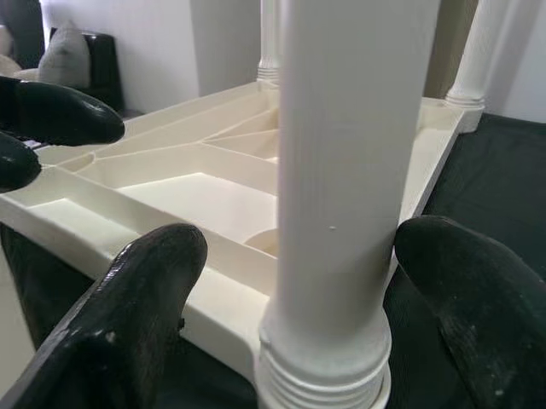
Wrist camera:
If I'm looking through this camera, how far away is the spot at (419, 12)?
roughly 67 millimeters

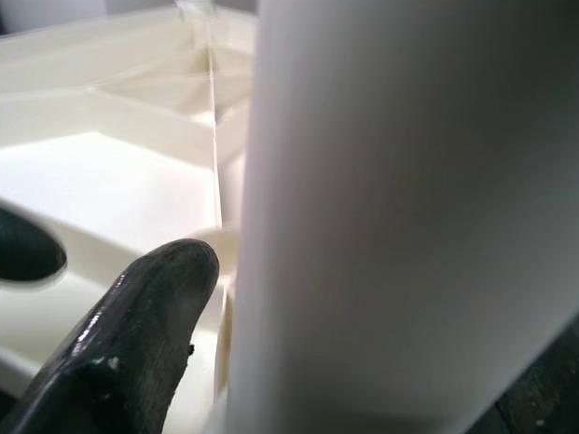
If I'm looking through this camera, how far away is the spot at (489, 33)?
roughly 52 millimeters

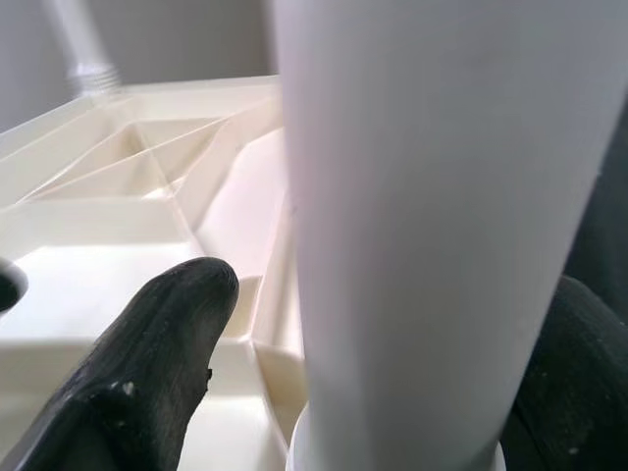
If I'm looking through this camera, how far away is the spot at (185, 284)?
roughly 76 millimeters

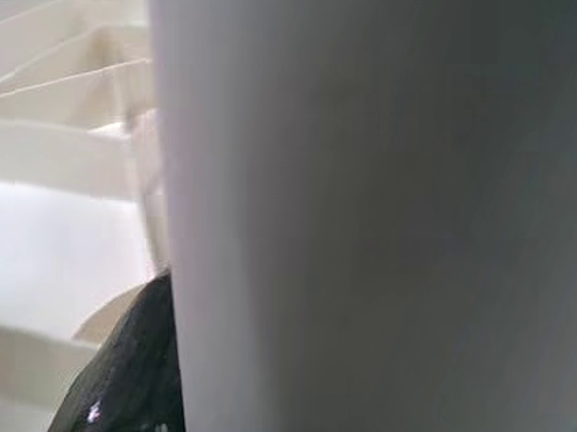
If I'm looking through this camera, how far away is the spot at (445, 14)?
roughly 38 millimeters

